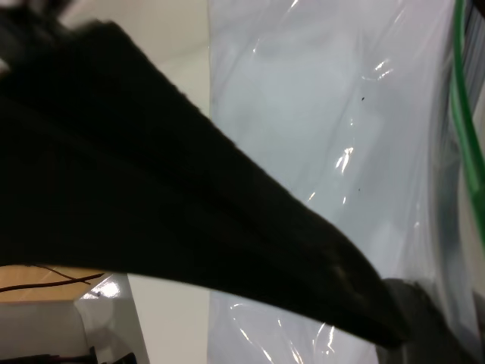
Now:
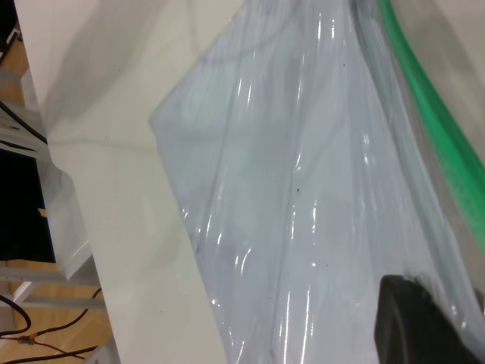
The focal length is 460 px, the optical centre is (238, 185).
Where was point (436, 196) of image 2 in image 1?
out of view
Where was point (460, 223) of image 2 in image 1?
out of view
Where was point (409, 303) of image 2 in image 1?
on the gripper
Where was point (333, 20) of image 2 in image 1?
out of view
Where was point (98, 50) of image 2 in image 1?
out of view
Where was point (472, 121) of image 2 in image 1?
out of view
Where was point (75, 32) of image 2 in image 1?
out of view
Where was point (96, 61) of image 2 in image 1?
out of view
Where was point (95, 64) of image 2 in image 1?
out of view
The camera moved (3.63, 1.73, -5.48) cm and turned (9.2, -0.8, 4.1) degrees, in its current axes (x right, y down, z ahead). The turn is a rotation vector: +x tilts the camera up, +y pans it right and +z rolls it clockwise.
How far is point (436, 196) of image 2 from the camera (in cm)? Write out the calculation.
Same point in image 1: out of view, so can't triangulate
Depth by eye ≈ 22.5 cm
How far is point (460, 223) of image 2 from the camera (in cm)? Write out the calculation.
Same point in image 1: out of view, so can't triangulate
Depth by eye ≈ 21.7 cm
